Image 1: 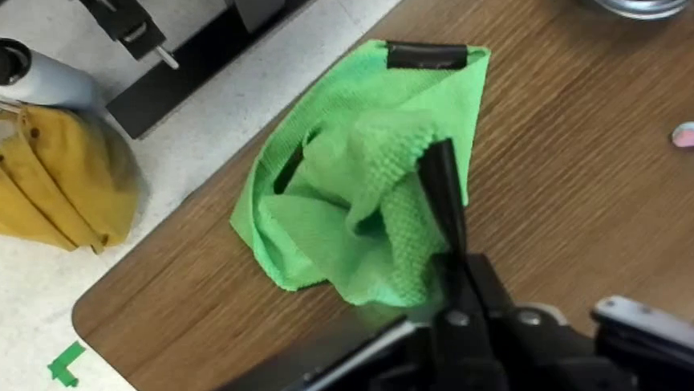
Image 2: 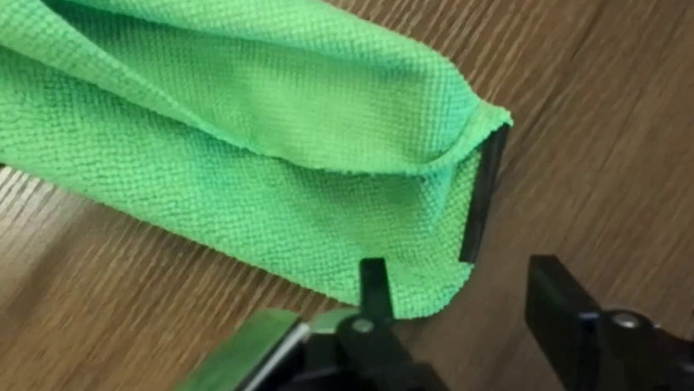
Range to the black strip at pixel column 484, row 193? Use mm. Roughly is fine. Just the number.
184
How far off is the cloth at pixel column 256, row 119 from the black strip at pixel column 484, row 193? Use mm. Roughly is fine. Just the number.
74
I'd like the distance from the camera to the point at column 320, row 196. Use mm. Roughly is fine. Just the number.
181
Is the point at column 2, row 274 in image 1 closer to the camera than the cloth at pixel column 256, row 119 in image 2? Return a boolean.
False
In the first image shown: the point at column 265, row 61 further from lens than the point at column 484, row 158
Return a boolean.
True
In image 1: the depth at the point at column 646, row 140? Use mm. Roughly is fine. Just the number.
363
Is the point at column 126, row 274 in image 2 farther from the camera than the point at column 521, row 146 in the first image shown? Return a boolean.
False
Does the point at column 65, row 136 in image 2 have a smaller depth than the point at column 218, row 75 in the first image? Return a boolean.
True
